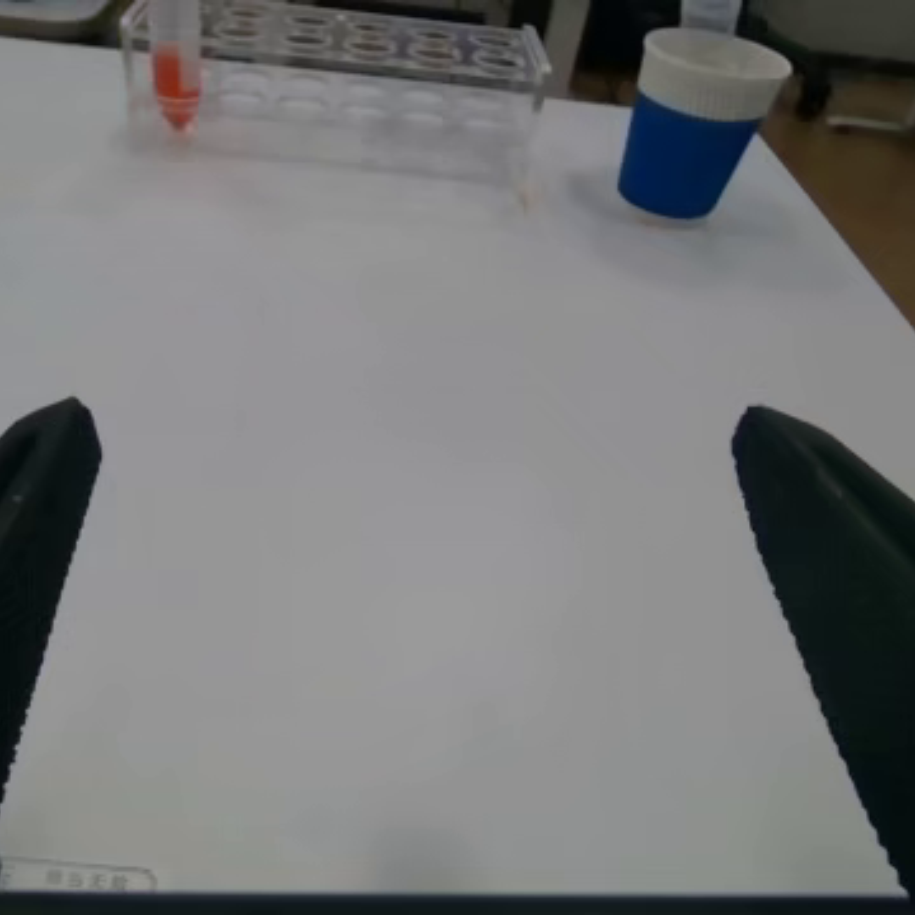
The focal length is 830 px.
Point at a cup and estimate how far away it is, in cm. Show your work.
Location: (712, 77)
Endpoints: (634, 115), (751, 138)
Size in pixels = √((751 − 634)² + (138 − 115)²) = 119 px
True size ≈ 6.4 cm
Depth = focal length × true size / size in pixels = 830 × 6.4 / 119 = 44.6 cm
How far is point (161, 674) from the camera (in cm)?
25.0
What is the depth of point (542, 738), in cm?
24.6
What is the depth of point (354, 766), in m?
0.235
